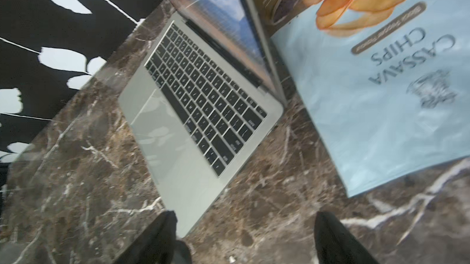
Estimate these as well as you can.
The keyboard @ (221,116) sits 19 cm from the gripper's fingertips.
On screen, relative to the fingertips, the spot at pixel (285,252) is lower.
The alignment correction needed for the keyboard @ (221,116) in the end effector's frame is 3 cm to the left and 5 cm down.
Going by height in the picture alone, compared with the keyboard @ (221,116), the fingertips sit lower.
